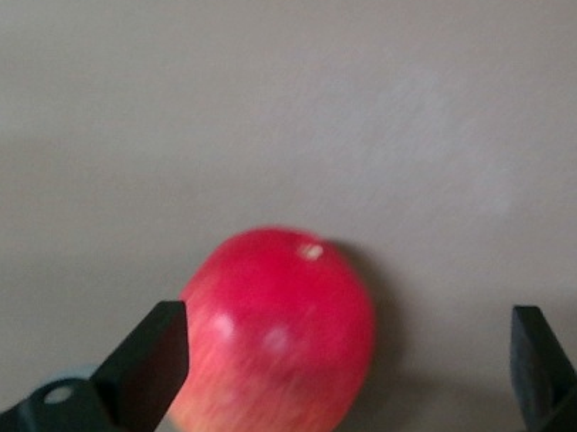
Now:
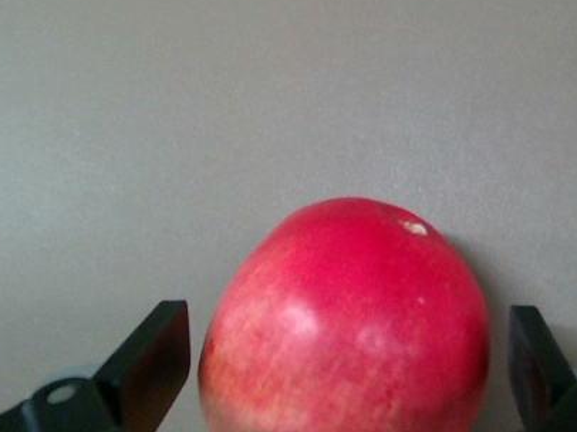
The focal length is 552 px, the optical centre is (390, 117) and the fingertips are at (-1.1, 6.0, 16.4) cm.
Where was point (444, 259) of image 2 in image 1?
[333, 273]
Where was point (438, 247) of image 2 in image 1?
[329, 265]
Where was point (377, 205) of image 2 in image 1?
[283, 235]
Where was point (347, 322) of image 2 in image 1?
[257, 329]
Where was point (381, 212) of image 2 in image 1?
[285, 241]
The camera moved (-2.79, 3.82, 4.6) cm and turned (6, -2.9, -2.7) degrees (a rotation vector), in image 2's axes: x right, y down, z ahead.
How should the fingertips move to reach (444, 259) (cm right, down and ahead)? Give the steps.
In image 1: (333, 273)
Lens distortion: small
With the camera's turn undone = (333, 273) rotated by (-6, 2.9, 2.7) degrees = (351, 334)
Disparity in x = 351 - 444 = -93 px
Pixels from centre = 351 - 390 = -39 px
Depth = (focal length * move right - pixels from centre * move ahead) / disparity = (552 * (-2.79) - (-39) * 4.6) / (-93) = (-1540.08 - (-179.4)) / (-93) = -1360.68 / (-93) = 14.6 cm
Right of the camera = (x - centre x) * depth / focal length = (444 - 390) * 14.6 / 552 = 1.4 cm
Down from the camera = (y - centre y) * depth / focal length = (259 - 117) * 14.6 / 552 = 3.8 cm
From the fingertips = (right, down, depth) - fingertips = (1.4, 3.8, 14.6) - (-1.1, 6.0, 16.4) = (2.5, -2.2, -1.8) cm
If I closed now, would that point be between the fingertips? no
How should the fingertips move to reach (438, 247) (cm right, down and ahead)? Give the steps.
In image 1: (329, 265)
Lens distortion: small
With the camera's turn undone = (329, 265) rotated by (-6, 2.9, 2.7) degrees = (347, 326)
Disparity in x = 347 - 438 = -91 px
Pixels from centre = 347 - 390 = -43 px
Depth = (focal length * move right - pixels from centre * move ahead) / disparity = (552 * (-2.79) - (-43) * 4.6) / (-91) = (-1540.08 - (-197.8)) / (-91) = -1342.28 / (-91) = 14.8 cm
Right of the camera = (x - centre x) * depth / focal length = (438 - 390) * 14.8 / 552 = 1.3 cm
Down from the camera = (y - centre y) * depth / focal length = (247 - 117) * 14.8 / 552 = 3.5 cm
From the fingertips = (right, down, depth) - fingertips = (1.3, 3.5, 14.8) - (-1.1, 6.0, 16.4) = (2.4, -2.5, -1.6) cm
If I closed now, would that point be between the fingertips? no
